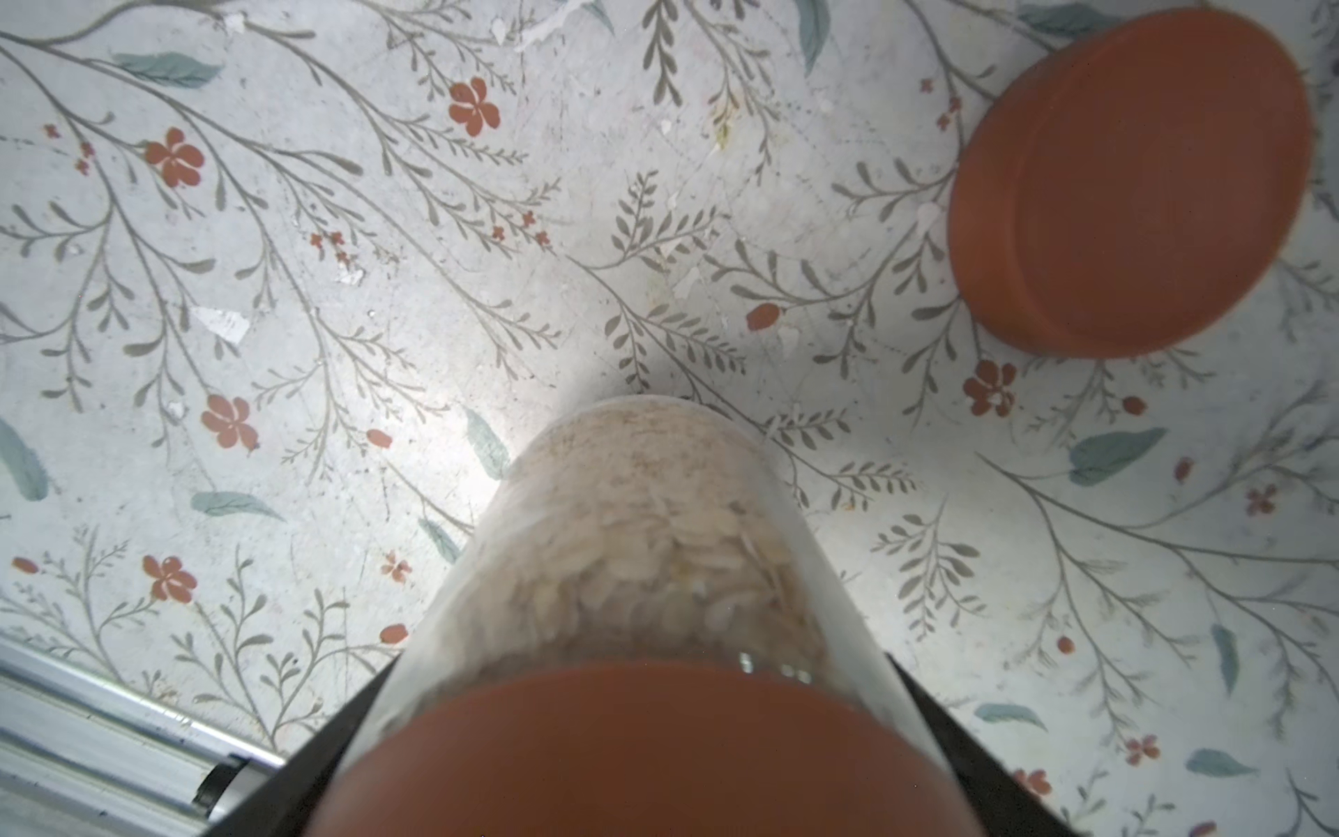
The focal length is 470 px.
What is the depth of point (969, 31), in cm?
13.2
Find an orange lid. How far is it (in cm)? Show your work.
Location: (1132, 184)
Edges: (1074, 45), (1191, 334)
Size in the image = √((1191 - 1074)² + (334 - 45)²) = 312 px
Actual size ≈ 8.2 cm
Distance from the camera = focal length · actual size / size in the image = 470 · 8.2 / 312 = 12.4 cm
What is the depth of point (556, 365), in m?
0.15
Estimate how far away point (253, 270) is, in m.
0.14
